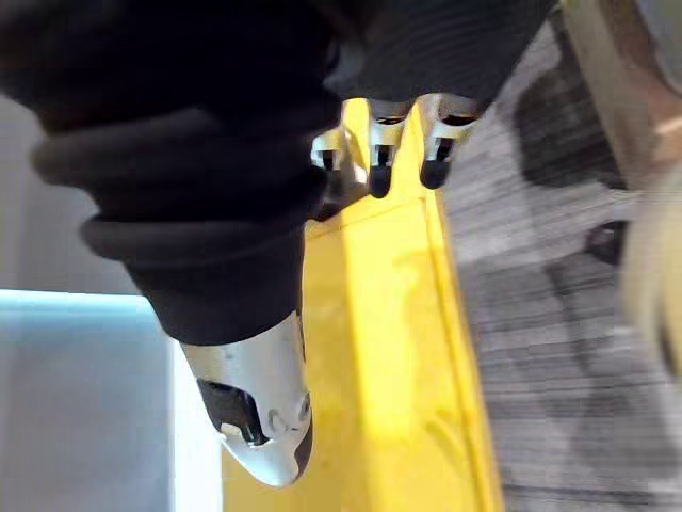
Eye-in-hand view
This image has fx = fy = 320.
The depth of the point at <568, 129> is 56.1 centimeters.
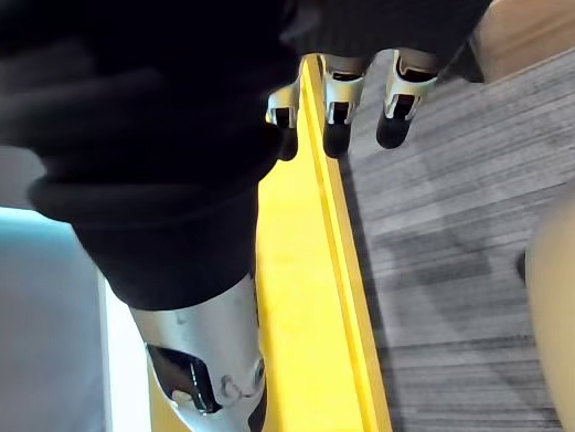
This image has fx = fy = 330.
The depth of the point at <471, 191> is 58.5 centimeters.
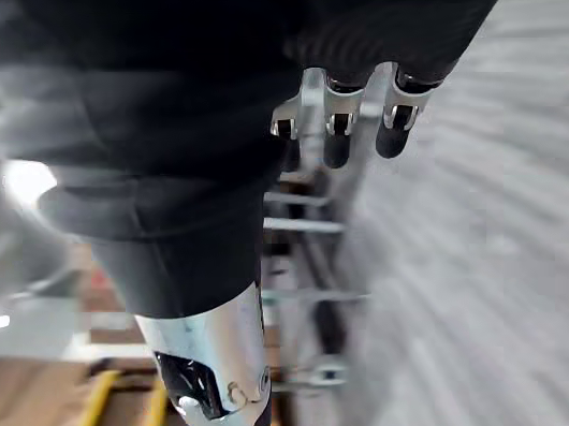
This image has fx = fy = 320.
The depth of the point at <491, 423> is 73.0 centimeters.
